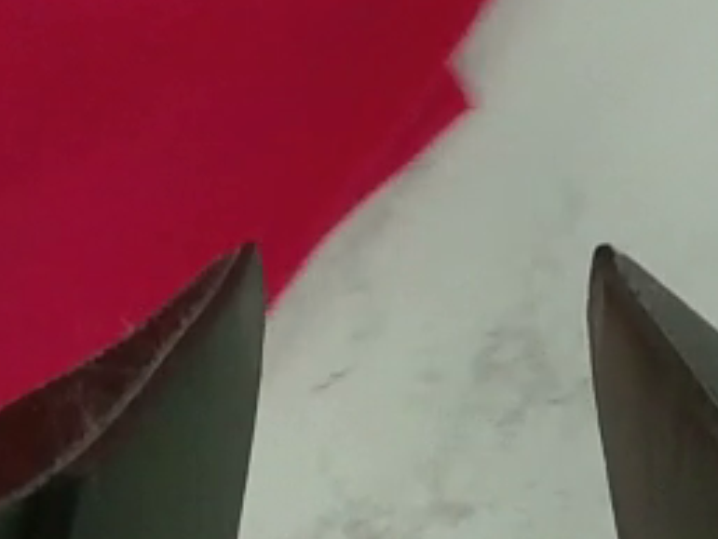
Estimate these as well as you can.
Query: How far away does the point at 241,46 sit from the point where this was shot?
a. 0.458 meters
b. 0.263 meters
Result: b
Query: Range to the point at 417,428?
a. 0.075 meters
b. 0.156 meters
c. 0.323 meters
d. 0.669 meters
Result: c
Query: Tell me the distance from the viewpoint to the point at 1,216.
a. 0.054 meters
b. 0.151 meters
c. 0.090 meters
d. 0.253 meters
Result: d
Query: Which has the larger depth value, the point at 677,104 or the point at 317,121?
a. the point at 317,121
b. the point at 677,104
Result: b
